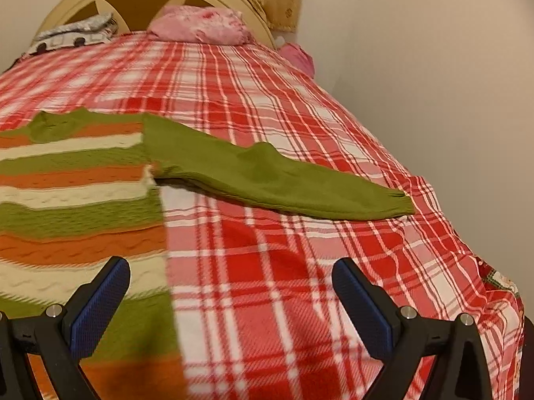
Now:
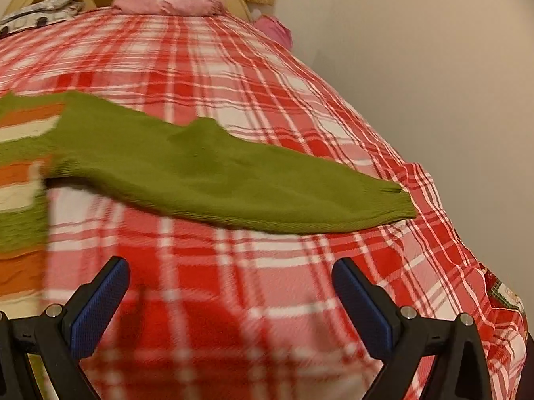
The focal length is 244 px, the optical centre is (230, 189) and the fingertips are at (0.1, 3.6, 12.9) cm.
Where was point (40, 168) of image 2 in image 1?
[150, 170]
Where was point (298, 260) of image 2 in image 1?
[333, 234]
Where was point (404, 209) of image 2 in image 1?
[405, 207]
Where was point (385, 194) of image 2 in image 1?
[391, 197]
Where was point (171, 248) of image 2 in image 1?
[253, 225]
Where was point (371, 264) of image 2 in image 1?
[381, 241]
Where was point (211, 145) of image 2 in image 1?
[271, 162]
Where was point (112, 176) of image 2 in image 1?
[210, 178]
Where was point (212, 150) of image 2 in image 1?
[272, 166]
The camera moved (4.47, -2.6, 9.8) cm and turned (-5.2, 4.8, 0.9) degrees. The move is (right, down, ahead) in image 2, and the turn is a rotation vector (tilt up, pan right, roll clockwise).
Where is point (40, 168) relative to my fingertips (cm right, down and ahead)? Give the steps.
In image 1: (150, 170)
Lens distortion: too large to triangulate
Estimated depth ≈ 15.9 cm
Right of the camera ≈ -16.1 cm
Down from the camera ≈ -1.7 cm
From the fingertips = (right, down, depth) − fingertips = (-16.1, -1.7, 15.9) − (0.1, 3.6, 12.9) = (-16.2, -5.3, 3.0) cm
Between the fingers? no
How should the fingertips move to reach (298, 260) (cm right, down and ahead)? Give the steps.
In image 1: (333, 234)
Lens distortion: small
Without the rotation = (333, 234) rotated by (5.2, -4.8, -0.9) degrees = (309, 209)
Disparity in y = 209 − 260 = -51 px
Pixels from centre = 209 − 189 = 20 px
Depth = (focal length × move down − pixels from centre × move ahead) ÷ disparity = (244 × (-2.6) − 20 × 9.8) ÷ (-51) = (-634.4 − 196) ÷ (-51) = -830.4 ÷ (-51) = 16.3 cm
Right of the camera ≈ 4.8 cm
Down from the camera ≈ 5.1 cm
From the fingertips = (right, down, depth) − fingertips = (4.8, 5.1, 16.3) − (0.1, 3.6, 12.9) = (4.7, 1.5, 3.4) cm
Between the fingers? no
